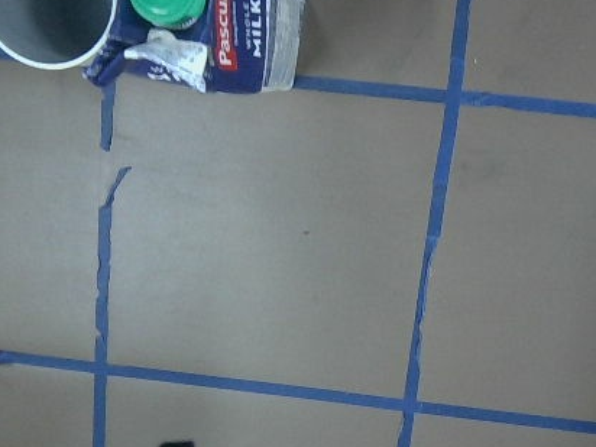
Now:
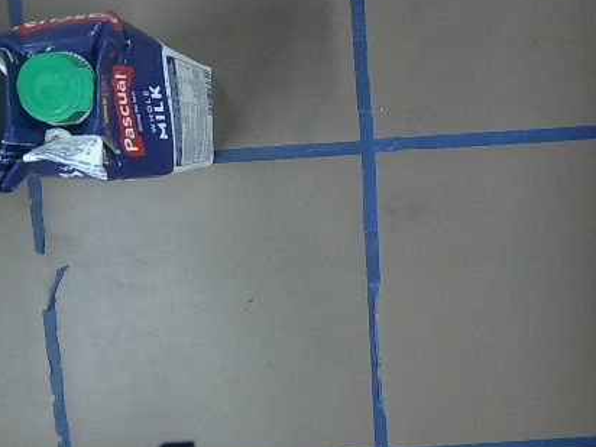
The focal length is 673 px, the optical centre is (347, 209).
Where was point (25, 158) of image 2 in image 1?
[125, 54]
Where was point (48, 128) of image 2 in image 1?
[152, 27]
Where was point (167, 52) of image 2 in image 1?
out of view
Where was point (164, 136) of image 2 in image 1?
[257, 54]
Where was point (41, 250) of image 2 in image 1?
[106, 147]
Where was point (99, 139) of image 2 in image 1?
[204, 48]
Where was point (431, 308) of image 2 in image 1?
[486, 272]
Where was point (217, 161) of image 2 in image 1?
[297, 86]
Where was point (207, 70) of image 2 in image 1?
out of view
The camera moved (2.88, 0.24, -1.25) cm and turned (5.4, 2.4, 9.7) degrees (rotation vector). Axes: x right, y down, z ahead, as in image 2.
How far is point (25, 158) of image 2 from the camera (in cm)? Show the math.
In image 1: (125, 54)
Lens distortion: small
With the camera's turn undone = (125, 54) rotated by (-5.4, -2.4, -9.7) degrees = (79, 159)
Disparity in x = 79 - 25 = 54 px
Pixels from centre = 79 - 347 = -268 px
Depth = (focal length × move right - pixels from centre × move ahead) / disparity = (673 × 2.88 - (-268) × (-1.25)) / 54 = (1938.24 - 335) / 54 = 1603.24 / 54 = 29.7 cm
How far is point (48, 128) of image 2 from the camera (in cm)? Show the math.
In image 1: (152, 27)
Lens distortion: small
With the camera's turn undone = (152, 27) rotated by (-5.4, -2.4, -9.7) degrees = (102, 129)
Disparity in x = 102 - 48 = 54 px
Pixels from centre = 102 - 347 = -245 px
Depth = (focal length × move right - pixels from centre × move ahead) / disparity = (673 × 2.88 - (-245) × (-1.25)) / 54 = (1938.24 - 306.25) / 54 = 1631.99 / 54 = 30.2 cm
